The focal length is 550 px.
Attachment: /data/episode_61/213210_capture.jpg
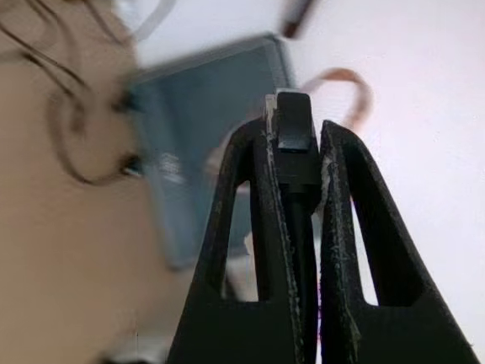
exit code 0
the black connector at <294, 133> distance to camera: 5 inches
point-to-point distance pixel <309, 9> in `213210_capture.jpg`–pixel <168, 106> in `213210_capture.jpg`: 10 inches
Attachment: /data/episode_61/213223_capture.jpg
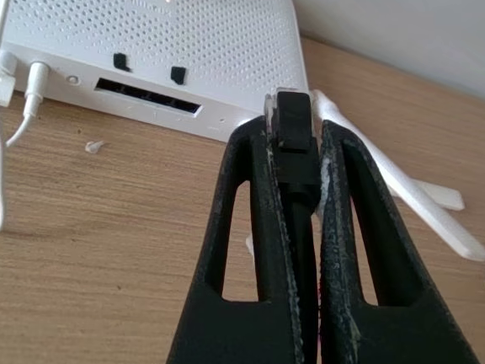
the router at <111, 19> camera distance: 11 inches
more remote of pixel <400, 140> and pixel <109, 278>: pixel <400, 140>
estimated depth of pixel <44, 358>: 8 inches
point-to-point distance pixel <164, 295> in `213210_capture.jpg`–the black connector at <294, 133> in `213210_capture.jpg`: 29 inches
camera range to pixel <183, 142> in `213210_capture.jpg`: 33 inches
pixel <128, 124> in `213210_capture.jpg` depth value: 34 inches
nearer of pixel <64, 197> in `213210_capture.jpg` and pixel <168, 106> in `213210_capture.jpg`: pixel <64, 197> in `213210_capture.jpg`
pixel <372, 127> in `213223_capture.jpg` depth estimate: 16 inches
